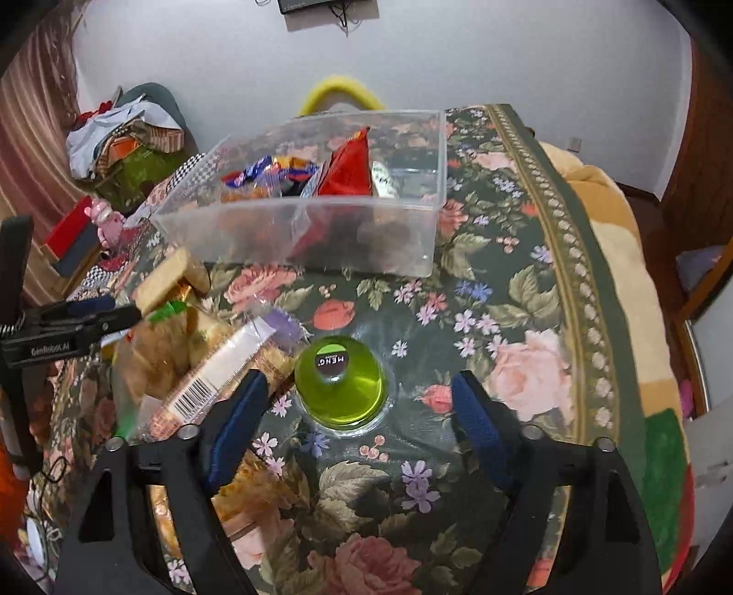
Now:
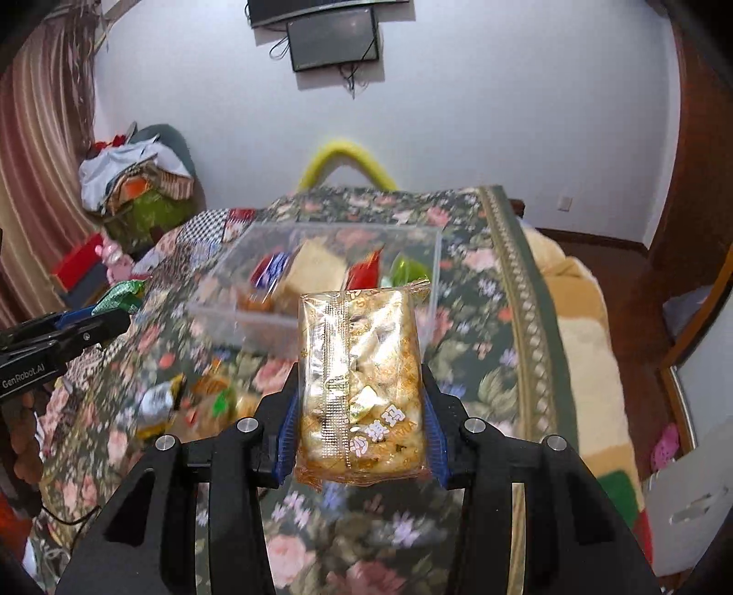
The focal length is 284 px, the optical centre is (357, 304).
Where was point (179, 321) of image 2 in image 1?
[155, 248]
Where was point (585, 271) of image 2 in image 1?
[610, 181]
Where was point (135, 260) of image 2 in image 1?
[127, 215]
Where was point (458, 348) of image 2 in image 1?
[477, 242]
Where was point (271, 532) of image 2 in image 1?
hidden
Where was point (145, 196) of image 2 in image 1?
[134, 154]
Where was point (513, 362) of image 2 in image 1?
[547, 259]
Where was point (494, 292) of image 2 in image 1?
[513, 189]
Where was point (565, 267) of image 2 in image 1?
[588, 174]
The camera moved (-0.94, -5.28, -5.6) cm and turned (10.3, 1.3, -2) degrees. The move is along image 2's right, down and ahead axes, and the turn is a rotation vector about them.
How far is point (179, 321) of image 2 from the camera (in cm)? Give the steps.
Match in image 1: (155, 248)
Lens distortion: too large to triangulate
Estimated depth: about 35.9 cm
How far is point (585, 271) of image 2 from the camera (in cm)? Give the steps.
Match in image 1: (610, 181)
Lens distortion: too large to triangulate
Estimated depth: about 30.7 cm
